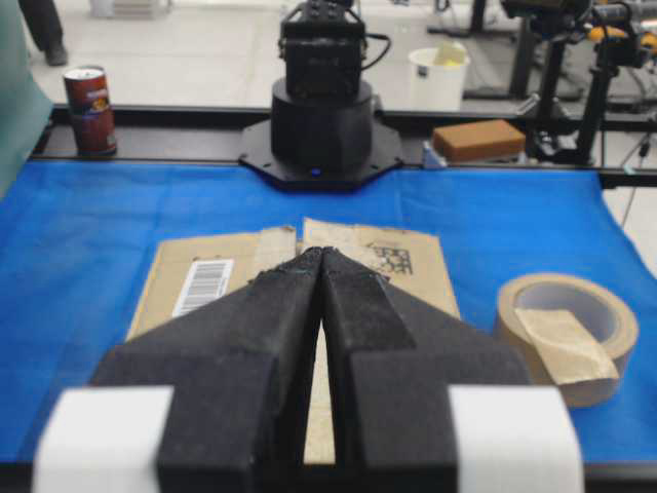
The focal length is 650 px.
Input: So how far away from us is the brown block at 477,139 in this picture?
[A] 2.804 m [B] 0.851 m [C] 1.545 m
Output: [B]
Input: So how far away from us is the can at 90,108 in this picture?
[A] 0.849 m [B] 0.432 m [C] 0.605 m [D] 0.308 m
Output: [A]
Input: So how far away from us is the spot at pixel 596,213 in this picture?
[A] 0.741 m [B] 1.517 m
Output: [A]
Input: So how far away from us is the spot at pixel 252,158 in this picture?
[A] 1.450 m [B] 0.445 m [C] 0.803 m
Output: [C]
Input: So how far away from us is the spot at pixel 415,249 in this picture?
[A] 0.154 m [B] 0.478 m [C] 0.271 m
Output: [B]
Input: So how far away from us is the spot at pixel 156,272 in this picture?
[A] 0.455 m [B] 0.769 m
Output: [A]
